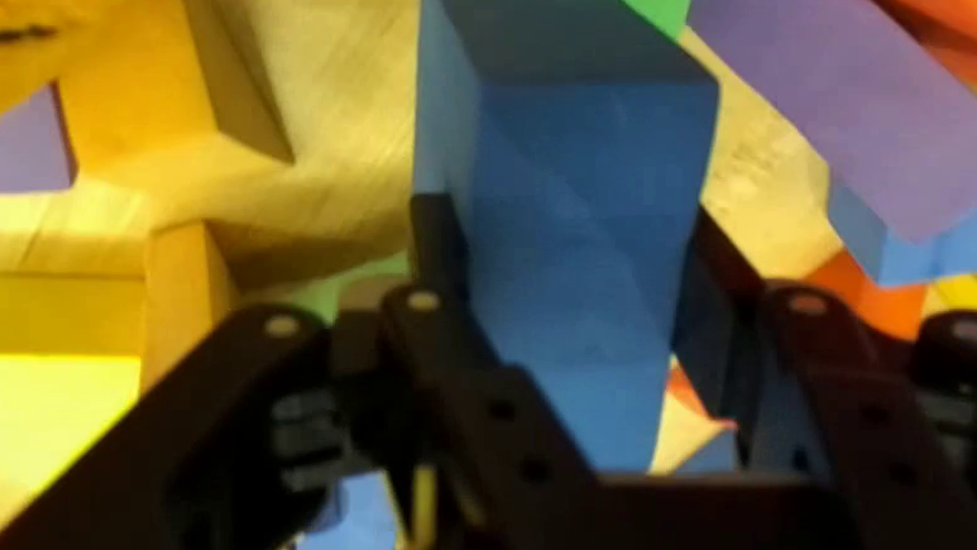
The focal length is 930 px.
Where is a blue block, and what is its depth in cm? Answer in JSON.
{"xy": [594, 171], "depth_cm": 13.5}
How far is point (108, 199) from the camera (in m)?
0.291
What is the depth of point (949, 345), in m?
0.117
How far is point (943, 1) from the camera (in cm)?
21.9
